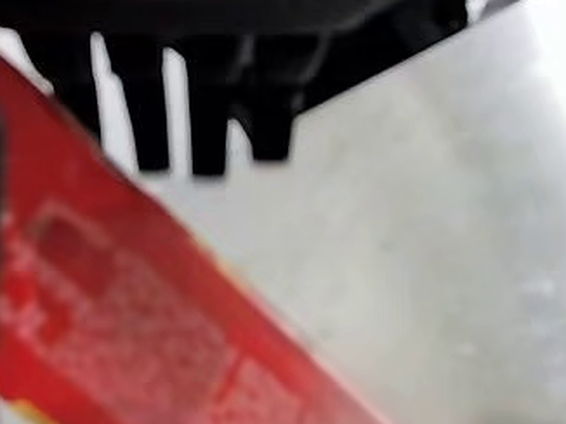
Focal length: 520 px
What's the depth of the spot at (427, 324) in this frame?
10.5 inches
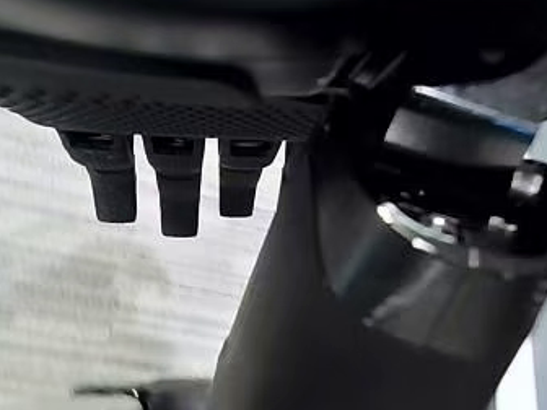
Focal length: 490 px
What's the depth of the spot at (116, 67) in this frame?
2.4 inches
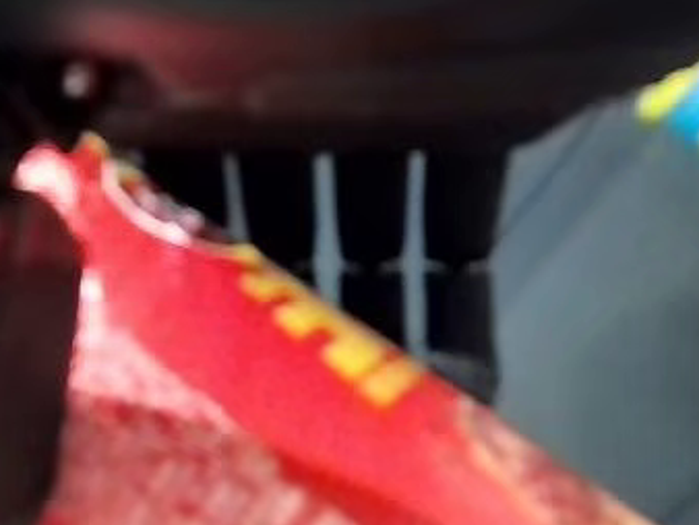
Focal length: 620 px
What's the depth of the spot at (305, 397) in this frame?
3.3 inches
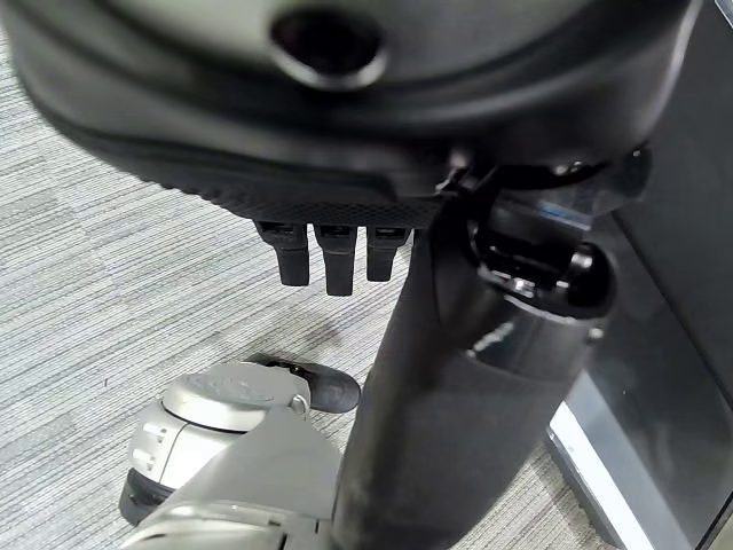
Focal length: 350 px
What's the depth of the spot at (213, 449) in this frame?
8.3 inches
